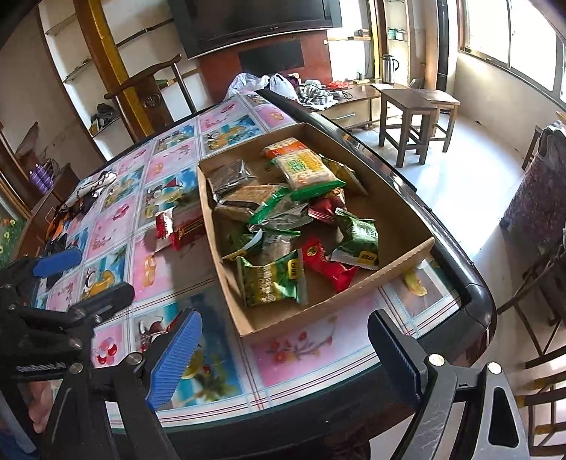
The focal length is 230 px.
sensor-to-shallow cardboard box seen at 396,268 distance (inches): 7.4
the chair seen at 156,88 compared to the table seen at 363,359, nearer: table
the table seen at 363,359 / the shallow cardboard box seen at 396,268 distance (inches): 3.5
